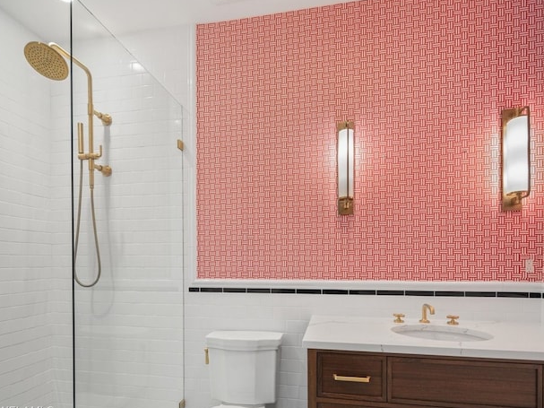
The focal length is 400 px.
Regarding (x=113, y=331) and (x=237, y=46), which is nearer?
(x=113, y=331)

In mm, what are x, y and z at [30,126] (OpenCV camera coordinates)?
(-1106, -352, 1841)

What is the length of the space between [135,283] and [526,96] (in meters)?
2.16

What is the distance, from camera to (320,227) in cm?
219

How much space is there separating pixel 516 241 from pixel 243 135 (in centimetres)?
152

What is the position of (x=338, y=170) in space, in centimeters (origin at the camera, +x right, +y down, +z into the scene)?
(36, -18, 215)

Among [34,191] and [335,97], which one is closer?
[34,191]

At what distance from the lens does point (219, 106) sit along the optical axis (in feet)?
7.70

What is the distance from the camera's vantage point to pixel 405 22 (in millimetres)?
2147

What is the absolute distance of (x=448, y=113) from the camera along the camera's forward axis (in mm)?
2079

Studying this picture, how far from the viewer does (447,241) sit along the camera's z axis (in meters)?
2.05

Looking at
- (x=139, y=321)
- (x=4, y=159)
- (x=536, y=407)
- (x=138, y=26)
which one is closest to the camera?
(x=536, y=407)

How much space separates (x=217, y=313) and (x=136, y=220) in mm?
696

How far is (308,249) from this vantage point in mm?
2196

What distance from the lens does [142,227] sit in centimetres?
208

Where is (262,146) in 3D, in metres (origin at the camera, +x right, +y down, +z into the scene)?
(-0.06, -0.33, 2.28)

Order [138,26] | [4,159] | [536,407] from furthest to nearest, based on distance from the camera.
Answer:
[138,26]
[4,159]
[536,407]

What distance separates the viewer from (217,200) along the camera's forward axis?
2.32m

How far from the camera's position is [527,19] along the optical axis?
2.00 meters

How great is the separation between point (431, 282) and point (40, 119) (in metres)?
2.03

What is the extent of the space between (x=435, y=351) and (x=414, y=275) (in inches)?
23.5

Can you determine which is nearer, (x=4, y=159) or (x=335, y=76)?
(x=4, y=159)

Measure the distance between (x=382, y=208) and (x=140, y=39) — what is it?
177 cm
